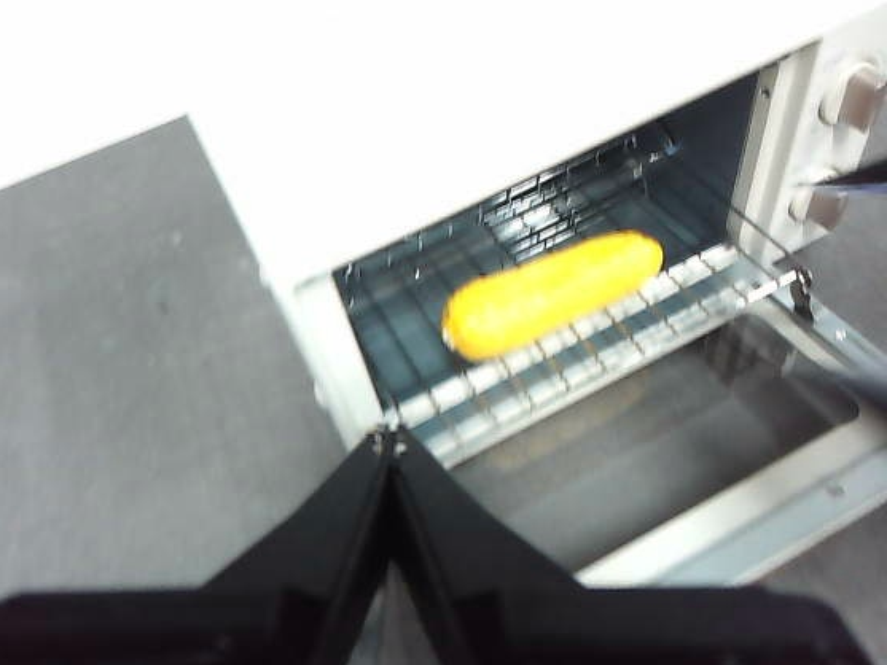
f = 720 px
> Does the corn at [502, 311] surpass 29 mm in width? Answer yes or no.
yes
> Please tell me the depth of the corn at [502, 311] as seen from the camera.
About 39.9 cm.
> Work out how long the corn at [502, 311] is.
Around 13.6 cm, longest side.
